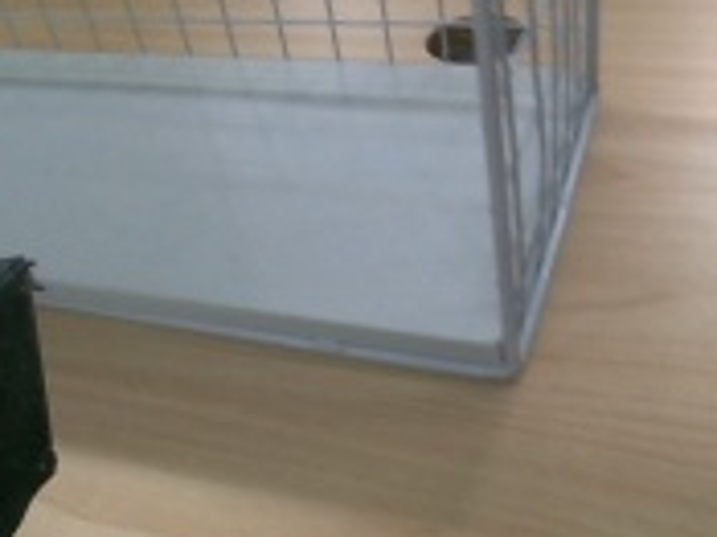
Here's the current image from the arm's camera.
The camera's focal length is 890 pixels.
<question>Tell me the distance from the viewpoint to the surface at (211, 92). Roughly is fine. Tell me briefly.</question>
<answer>Roughly 391 millimetres from the viewpoint.</answer>
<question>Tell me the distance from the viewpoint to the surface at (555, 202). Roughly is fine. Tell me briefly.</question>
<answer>Roughly 296 millimetres from the viewpoint.</answer>
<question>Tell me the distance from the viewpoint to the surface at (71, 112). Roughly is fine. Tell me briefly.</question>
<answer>Roughly 400 millimetres from the viewpoint.</answer>
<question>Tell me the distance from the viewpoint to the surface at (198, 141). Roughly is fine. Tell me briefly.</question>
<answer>Roughly 362 millimetres from the viewpoint.</answer>
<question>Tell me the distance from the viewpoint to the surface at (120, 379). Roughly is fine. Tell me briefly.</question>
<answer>Roughly 295 millimetres from the viewpoint.</answer>
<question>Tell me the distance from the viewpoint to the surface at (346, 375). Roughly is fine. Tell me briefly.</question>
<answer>Roughly 279 millimetres from the viewpoint.</answer>
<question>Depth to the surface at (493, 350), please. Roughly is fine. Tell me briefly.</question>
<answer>Its depth is about 256 millimetres.</answer>
